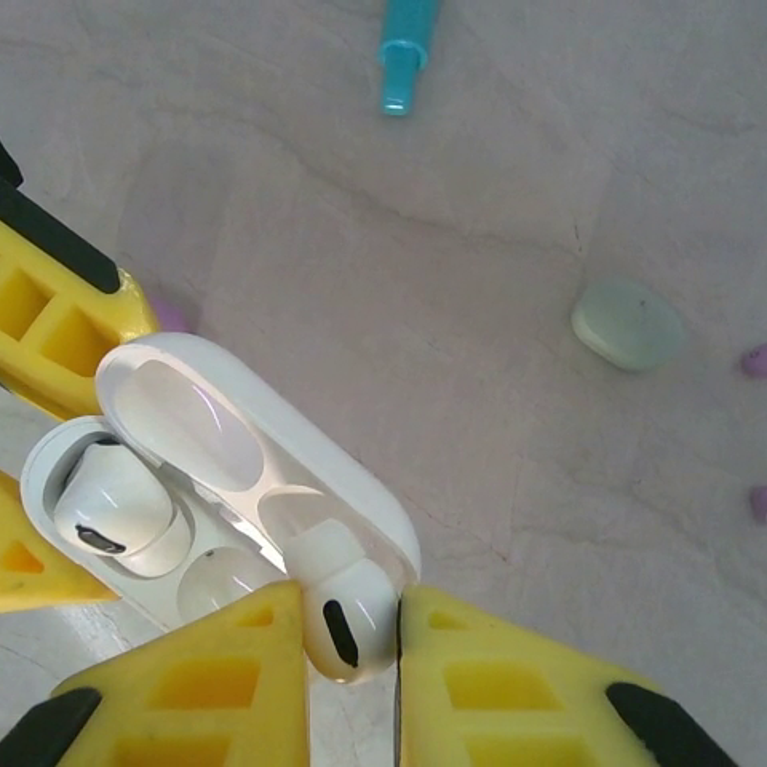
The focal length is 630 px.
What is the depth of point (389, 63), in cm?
38.5
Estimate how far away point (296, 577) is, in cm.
9.1
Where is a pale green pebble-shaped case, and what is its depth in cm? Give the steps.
Pixel: (628, 325)
Edges: (580, 295), (674, 354)
Apparent span = √((674 − 580)² + (354 − 295)²) = 111 px
True span ≈ 6.0 cm
Depth = focal length × true span ÷ apparent span = 630 × 6.0 ÷ 111 = 34.1 cm
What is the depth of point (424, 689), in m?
0.06
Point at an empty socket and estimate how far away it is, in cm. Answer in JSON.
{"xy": [219, 579], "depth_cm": 10.5}
